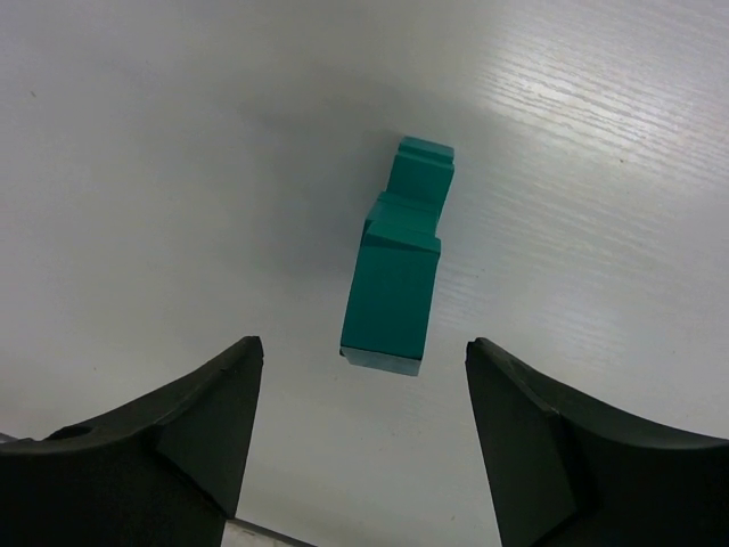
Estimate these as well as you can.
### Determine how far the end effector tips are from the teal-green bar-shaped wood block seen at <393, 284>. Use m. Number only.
0.023

